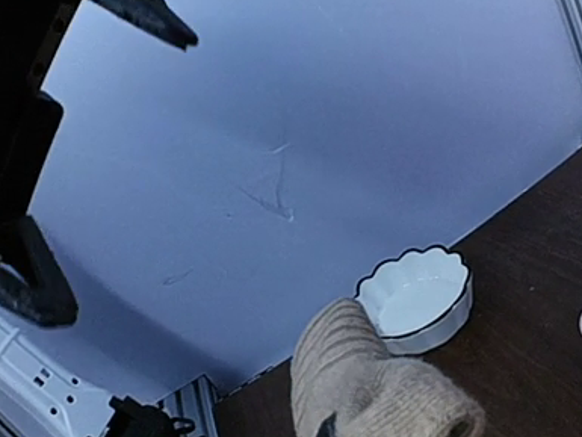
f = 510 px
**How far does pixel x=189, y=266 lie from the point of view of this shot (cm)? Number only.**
62.6

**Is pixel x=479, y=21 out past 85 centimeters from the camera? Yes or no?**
No.

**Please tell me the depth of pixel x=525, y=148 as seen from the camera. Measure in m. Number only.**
0.695

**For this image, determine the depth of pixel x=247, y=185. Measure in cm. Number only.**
61.1

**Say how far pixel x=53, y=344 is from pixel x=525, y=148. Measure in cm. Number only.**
71.2

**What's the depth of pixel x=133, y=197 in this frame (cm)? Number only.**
58.3

